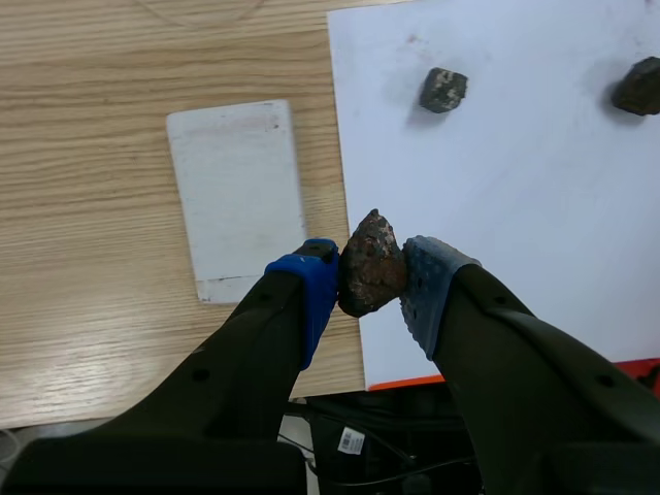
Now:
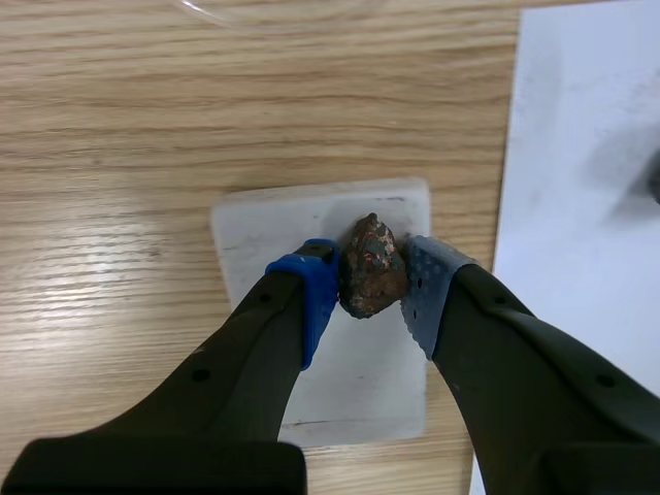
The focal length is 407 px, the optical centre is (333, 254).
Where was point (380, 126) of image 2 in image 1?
[261, 74]
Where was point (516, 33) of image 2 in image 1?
[326, 23]
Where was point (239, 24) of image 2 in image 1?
[185, 24]
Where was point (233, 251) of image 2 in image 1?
[177, 137]
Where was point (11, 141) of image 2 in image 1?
[60, 89]
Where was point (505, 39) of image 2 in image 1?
[322, 26]
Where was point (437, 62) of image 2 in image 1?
[288, 39]
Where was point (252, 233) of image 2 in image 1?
[188, 126]
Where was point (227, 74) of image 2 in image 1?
[179, 49]
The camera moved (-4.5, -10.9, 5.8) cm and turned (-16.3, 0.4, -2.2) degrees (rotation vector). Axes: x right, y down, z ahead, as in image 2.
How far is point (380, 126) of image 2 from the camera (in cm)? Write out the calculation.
Match in image 1: (261, 74)
Lens distortion: small
Without the rotation = (261, 74) rotated by (16.3, -0.4, 2.2) degrees = (254, -93)
Parallax in y = -93 - 126 = -219 px
Pixels from centre = -93 - 254 = -347 px
Depth = (focal length × move down - pixels from centre × move ahead) / parallax = (407 × (-10.9) - (-347) × 5.8) / (-219) = (-4436.3 - (-2012.6)) / (-219) = -2423.7 / (-219) = 11.1 cm
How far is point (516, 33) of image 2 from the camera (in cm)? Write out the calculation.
Match in image 1: (326, 23)
Lens distortion: small
Without the rotation = (326, 23) rotated by (16.3, -0.4, 2.2) degrees = (335, -166)
Parallax in y = -166 - 33 = -199 px
Pixels from centre = -166 - 254 = -420 px
Depth = (focal length × move down - pixels from centre × move ahead) / parallax = (407 × (-10.9) - (-420) × 5.8) / (-199) = (-4436.3 - (-2436)) / (-199) = -2000.3 / (-199) = 10.1 cm
